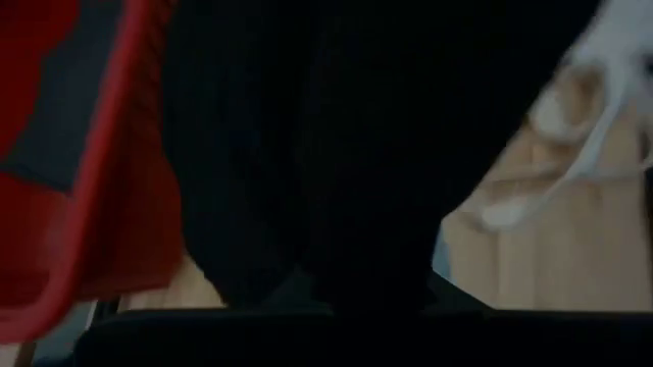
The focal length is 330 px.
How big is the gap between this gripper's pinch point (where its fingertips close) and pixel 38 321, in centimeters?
28.2

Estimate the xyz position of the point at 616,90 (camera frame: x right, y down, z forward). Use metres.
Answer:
(0.412, -0.139, 0.468)

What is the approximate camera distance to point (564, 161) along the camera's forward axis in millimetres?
472

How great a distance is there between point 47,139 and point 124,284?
0.991 feet

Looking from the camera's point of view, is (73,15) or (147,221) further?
(73,15)

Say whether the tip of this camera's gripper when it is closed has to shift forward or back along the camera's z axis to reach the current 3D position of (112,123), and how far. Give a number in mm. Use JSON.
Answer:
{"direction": "forward", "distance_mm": 167}

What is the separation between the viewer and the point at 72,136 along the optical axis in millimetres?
477

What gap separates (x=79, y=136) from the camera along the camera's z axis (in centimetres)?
47.5

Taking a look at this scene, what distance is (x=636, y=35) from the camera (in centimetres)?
47.4

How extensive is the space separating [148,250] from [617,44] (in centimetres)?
68.8

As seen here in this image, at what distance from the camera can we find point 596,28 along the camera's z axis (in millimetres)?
483

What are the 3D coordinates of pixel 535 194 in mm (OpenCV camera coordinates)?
(288, 10, 458)

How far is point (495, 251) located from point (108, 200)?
0.463m

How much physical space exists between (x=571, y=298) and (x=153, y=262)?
1.749 feet

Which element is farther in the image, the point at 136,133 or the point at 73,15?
the point at 73,15

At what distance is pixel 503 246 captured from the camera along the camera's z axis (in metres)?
0.457

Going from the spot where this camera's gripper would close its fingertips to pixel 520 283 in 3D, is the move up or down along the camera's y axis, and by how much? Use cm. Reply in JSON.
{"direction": "down", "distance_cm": 11.2}

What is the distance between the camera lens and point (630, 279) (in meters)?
0.436

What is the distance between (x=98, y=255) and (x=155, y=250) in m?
0.095

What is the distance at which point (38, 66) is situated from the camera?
1.719 ft

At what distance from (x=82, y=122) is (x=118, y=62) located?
26.2 cm

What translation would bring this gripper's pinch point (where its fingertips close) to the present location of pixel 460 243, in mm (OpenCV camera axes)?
(174, 60, 353)

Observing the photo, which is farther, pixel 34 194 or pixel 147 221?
pixel 34 194

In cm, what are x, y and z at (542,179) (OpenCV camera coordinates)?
(29.7, -1.0, 45.7)

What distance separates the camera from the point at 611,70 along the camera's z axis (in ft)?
1.542
